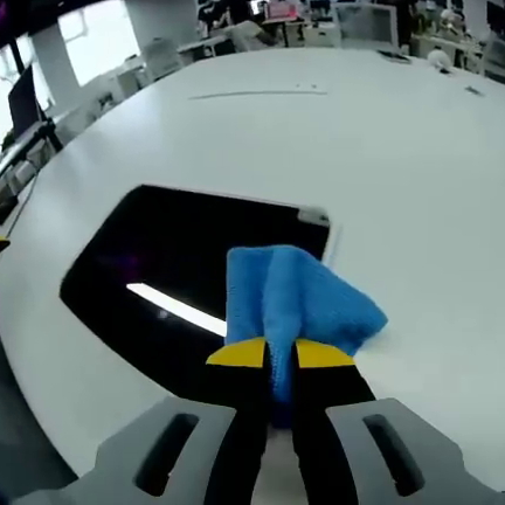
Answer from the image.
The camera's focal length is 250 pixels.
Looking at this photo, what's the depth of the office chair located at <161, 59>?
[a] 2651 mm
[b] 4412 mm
[a] 2651 mm
